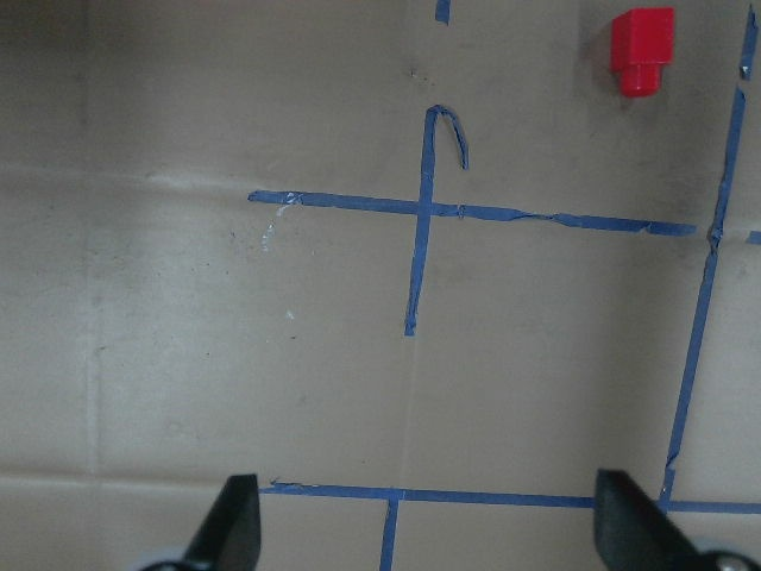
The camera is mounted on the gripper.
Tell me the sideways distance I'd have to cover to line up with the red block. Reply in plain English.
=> That's 6.6 inches right.
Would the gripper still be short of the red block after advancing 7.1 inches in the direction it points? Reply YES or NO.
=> YES
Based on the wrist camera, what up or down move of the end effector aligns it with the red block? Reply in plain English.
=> Nudge it 7.9 inches up.
